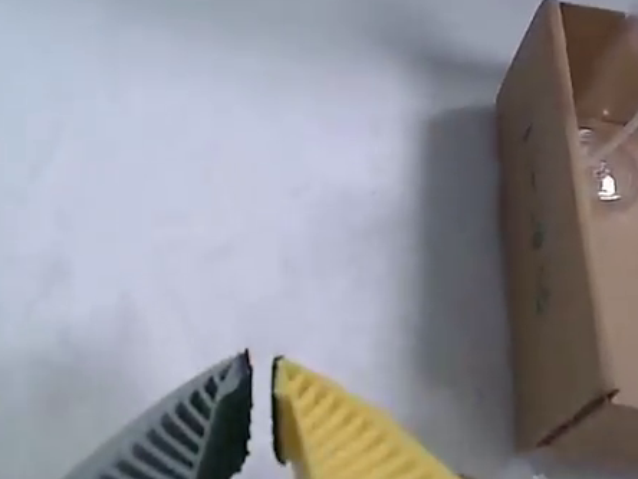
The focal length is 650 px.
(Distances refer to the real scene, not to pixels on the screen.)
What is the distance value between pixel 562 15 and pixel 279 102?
0.111 metres

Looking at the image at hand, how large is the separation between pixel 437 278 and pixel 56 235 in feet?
0.422

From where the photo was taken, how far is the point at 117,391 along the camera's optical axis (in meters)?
0.188

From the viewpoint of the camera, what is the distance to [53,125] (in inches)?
9.42

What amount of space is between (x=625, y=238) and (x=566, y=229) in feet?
0.239

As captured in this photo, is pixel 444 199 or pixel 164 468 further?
pixel 444 199

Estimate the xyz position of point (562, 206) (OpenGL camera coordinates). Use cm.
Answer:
(7.1, 1.0, -19.2)

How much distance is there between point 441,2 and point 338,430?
25.5 cm

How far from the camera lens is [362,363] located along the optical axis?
202mm

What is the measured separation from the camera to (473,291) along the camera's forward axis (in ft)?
0.728

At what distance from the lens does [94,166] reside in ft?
0.760

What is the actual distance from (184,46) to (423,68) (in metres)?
0.102

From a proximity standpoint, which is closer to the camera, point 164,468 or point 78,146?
point 164,468

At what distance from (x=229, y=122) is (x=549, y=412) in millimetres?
152

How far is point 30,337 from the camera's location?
0.194m

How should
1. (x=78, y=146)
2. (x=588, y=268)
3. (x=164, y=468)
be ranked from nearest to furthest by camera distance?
(x=164, y=468) → (x=588, y=268) → (x=78, y=146)

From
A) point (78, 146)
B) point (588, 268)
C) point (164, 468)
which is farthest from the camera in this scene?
point (78, 146)

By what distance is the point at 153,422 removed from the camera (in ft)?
0.342

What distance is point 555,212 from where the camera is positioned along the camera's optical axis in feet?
0.641

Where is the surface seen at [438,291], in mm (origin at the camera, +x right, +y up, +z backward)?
(41, -17, -220)

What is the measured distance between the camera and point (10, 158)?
229mm

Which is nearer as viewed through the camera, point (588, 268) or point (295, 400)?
point (295, 400)

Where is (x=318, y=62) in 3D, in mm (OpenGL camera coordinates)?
(0, 75, -276)
